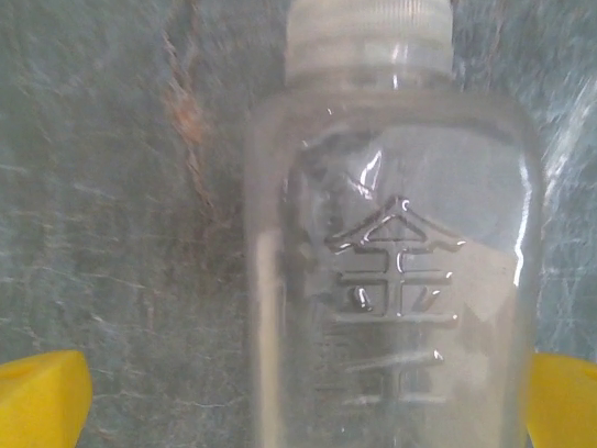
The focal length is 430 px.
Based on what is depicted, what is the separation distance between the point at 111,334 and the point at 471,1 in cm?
17.5

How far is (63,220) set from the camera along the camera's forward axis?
0.503 feet

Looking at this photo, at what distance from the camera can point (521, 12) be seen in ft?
0.48

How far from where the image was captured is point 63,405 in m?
0.09

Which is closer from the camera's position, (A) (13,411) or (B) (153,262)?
(A) (13,411)

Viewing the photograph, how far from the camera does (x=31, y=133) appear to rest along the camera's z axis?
14.8 centimetres

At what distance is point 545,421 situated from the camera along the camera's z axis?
0.281 ft

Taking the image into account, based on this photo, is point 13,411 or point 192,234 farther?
point 192,234

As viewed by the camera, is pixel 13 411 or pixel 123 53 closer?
pixel 13 411

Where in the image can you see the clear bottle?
[391,266]

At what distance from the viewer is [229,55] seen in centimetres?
14.6

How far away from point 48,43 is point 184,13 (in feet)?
0.15

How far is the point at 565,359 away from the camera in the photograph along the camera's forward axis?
0.09 metres

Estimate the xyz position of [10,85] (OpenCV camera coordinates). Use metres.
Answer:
(-0.099, -0.048, 0.145)

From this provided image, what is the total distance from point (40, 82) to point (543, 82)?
17.6 centimetres

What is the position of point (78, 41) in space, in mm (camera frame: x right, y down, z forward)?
(-75, -62, 144)

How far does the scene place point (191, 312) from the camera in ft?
0.53

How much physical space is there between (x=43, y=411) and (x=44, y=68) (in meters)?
0.12
